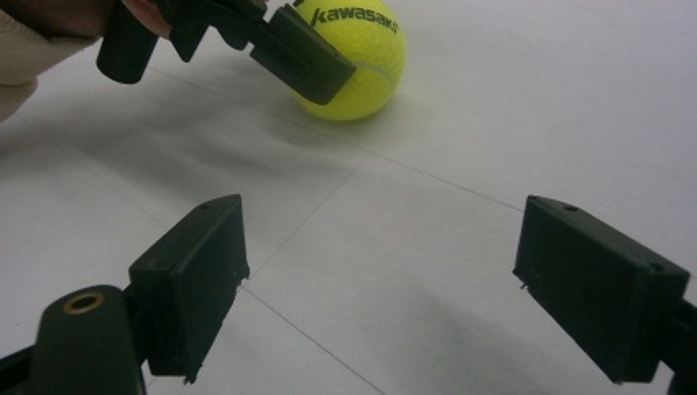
1. What is the depth value of the spot at (x=308, y=84)? Use centimeters. Roughly is fine. Just the number.
16
2. What is the depth value of the spot at (x=60, y=206)? Use centimeters. Roughly is fine. Just the number.
19
3. What is the depth value of the spot at (x=466, y=354)? Use centimeters. Roughly is fine. Just the number.
12
4. What is the depth value of the spot at (x=673, y=231)? Use centimeters. Roughly is fine. Just the number.
14
5. What is the depth value of the spot at (x=188, y=221)? Use centimeters. Roughly is fine. Just the number.
8
6. What is the depth value of the spot at (x=257, y=134)? Use centimeters. Roughly is fine. Just the number.
21
